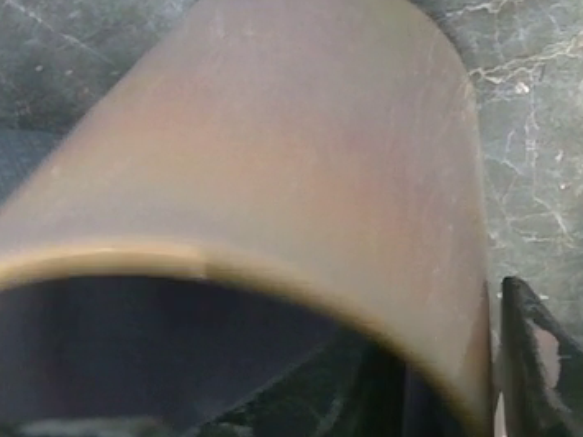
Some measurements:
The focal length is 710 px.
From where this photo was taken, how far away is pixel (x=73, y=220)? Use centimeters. 8.7cm
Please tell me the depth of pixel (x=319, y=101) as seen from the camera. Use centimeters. 11.0cm
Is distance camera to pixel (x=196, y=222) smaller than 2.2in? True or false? False
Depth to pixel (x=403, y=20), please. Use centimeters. 16.1cm
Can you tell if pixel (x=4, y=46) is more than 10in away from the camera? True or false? False
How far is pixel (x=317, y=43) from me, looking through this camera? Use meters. 0.127m
